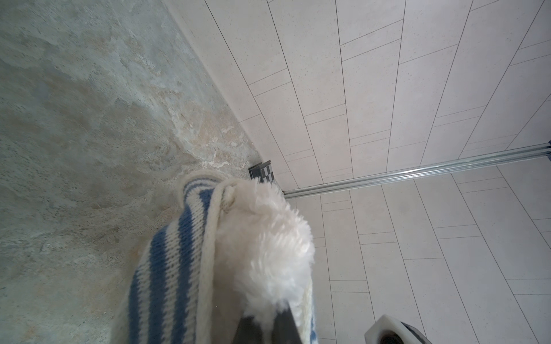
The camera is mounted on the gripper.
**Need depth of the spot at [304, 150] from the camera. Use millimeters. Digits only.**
758

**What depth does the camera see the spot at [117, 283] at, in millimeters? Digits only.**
234

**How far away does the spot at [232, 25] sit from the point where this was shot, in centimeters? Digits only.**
44.4

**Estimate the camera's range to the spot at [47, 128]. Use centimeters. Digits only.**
20.0

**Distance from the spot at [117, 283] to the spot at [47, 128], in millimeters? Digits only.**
177

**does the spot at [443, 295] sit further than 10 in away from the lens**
Yes

